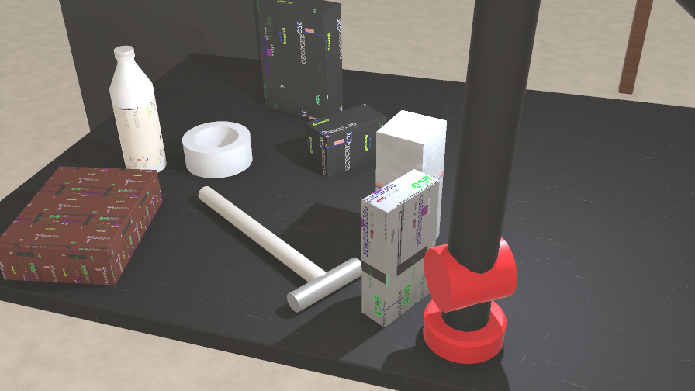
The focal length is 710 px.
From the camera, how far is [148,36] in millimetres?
2240

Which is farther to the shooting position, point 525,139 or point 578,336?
point 525,139

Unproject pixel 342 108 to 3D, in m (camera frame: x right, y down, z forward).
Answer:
(-0.010, -0.170, 1.388)

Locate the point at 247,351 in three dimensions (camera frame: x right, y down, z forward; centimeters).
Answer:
(-12.4, 19.3, 88.3)

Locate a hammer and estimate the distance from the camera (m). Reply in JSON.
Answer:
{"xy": [286, 254], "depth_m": 0.977}

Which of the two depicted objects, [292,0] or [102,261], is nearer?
[102,261]

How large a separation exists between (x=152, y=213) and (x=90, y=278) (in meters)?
0.163

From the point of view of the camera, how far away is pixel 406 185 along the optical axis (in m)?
0.839

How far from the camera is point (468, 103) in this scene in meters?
0.675

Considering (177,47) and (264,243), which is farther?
(177,47)

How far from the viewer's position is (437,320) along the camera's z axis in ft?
2.780

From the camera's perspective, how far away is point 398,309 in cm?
89.4

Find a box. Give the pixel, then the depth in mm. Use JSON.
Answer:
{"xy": [397, 245], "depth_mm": 835}

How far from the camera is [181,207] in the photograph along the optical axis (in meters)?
1.120

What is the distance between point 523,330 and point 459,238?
0.637 feet

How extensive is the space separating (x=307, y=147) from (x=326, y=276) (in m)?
0.342

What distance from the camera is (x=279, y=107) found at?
1398mm

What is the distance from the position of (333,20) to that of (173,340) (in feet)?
3.501

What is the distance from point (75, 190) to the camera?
105.7 centimetres
